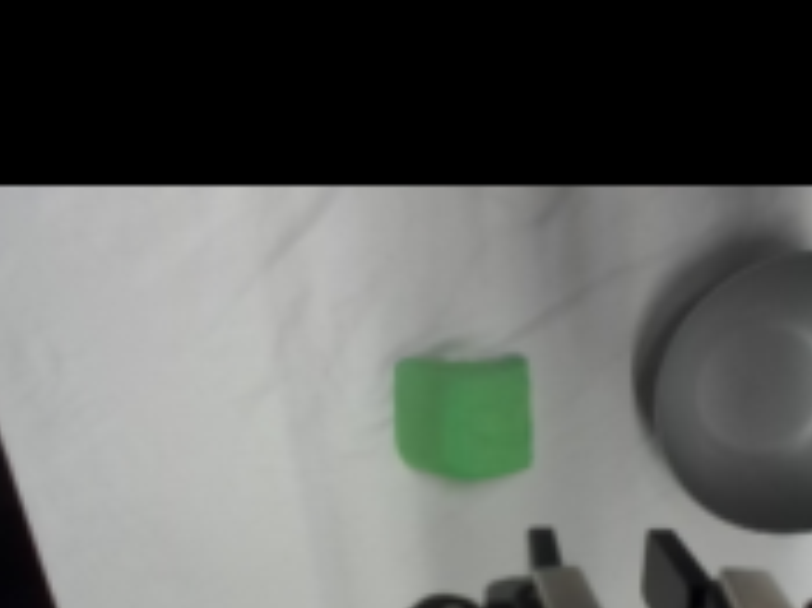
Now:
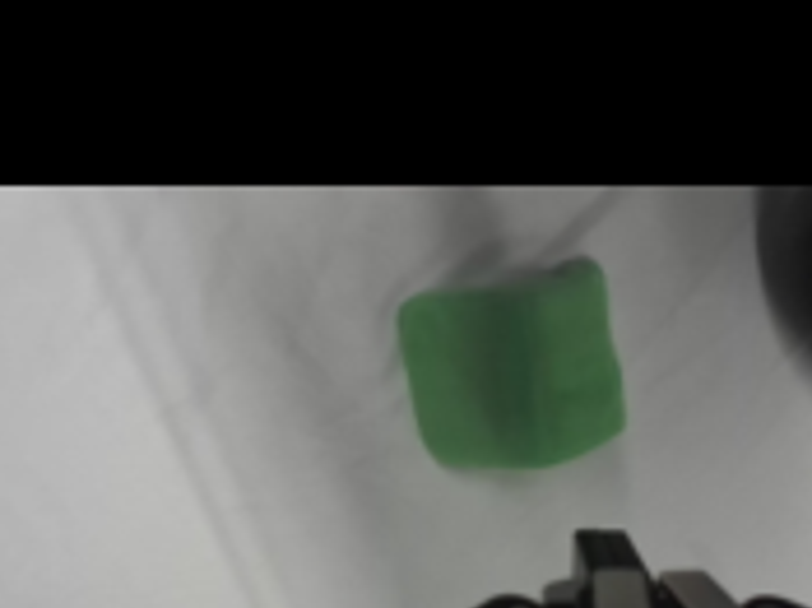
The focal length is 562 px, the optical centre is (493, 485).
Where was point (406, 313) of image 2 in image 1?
[400, 367]
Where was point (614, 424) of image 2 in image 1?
[524, 462]
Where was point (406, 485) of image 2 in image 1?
[383, 475]
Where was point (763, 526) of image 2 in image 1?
[619, 551]
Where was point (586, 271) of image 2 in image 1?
[518, 363]
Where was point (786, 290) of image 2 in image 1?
[648, 396]
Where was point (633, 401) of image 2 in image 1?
[540, 449]
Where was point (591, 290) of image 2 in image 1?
[516, 375]
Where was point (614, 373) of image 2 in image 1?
[527, 429]
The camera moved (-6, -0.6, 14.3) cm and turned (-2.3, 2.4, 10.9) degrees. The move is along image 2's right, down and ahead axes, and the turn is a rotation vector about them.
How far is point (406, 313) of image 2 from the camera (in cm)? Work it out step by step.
Same point in image 1: (400, 367)
Lens distortion: small
Without the rotation = (400, 367) rotated by (2.3, -2.4, -10.9) degrees = (352, 365)
Parallax in x = 352 − 406 = -54 px
Pixels from centre = 352 − 493 = -141 px
Depth = (focal length × move right − pixels from centre × move ahead) ÷ parallax = (562 × (-6) − (-141) × 14.3) ÷ (-54) = (-3372 − (-2016.3)) ÷ (-54) = -1355.7 ÷ (-54) = 25.1 cm
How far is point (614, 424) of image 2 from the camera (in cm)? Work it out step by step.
Same point in image 1: (524, 462)
Lens distortion: small
Without the rotation = (524, 462) rotated by (2.3, -2.4, -10.9) degrees = (494, 436)
Parallax in x = 494 − 614 = -120 px
Pixels from centre = 494 − 493 = 1 px
Depth = (focal length × move right − pixels from centre × move ahead) ÷ parallax = (562 × (-6) − 1 × 14.3) ÷ (-120) = (-3372 − 14.3) ÷ (-120) = -3386.3 ÷ (-120) = 28.2 cm
